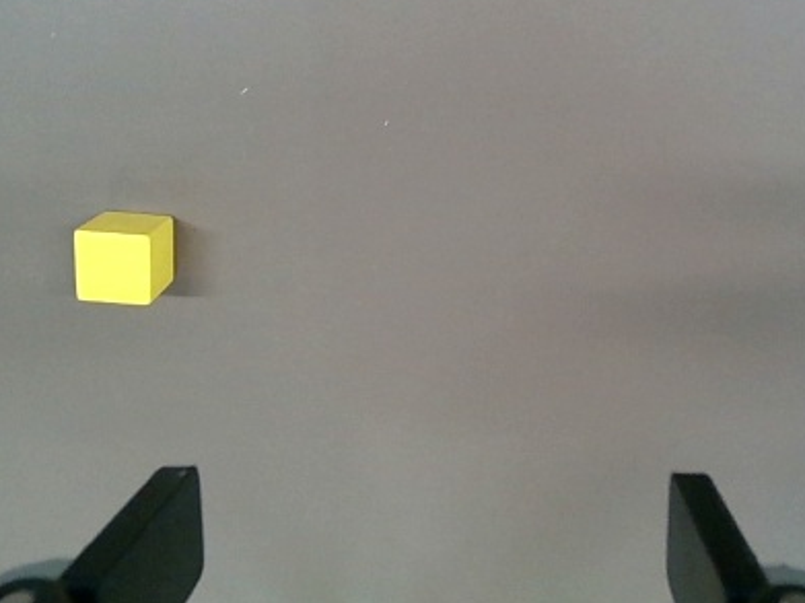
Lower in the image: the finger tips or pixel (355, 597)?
pixel (355, 597)
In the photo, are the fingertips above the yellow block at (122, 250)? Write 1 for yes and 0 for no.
0
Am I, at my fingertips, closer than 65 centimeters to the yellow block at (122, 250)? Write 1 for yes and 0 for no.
1
